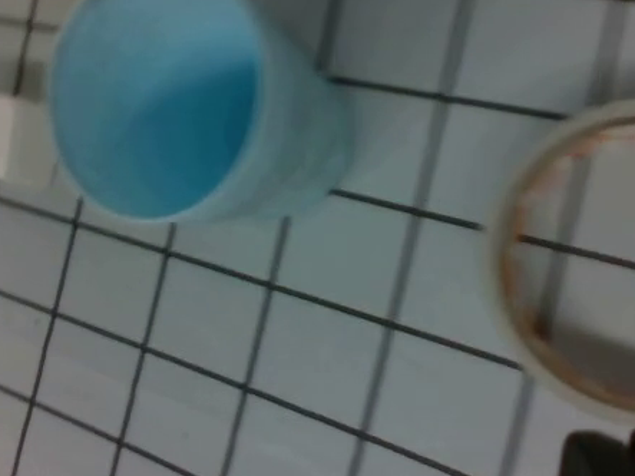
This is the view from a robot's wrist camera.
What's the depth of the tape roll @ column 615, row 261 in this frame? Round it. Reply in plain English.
In this image, the depth of the tape roll @ column 615, row 261 is roughly 29 centimeters.
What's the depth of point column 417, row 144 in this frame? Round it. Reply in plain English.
In this image, the depth of point column 417, row 144 is roughly 32 centimeters.
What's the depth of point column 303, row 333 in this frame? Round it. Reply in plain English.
In this image, the depth of point column 303, row 333 is roughly 33 centimeters.
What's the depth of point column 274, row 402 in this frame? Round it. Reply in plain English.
In this image, the depth of point column 274, row 402 is roughly 33 centimeters.
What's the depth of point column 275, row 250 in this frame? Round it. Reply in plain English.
In this image, the depth of point column 275, row 250 is roughly 33 centimeters.
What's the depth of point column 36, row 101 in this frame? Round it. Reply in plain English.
In this image, the depth of point column 36, row 101 is roughly 39 centimeters.
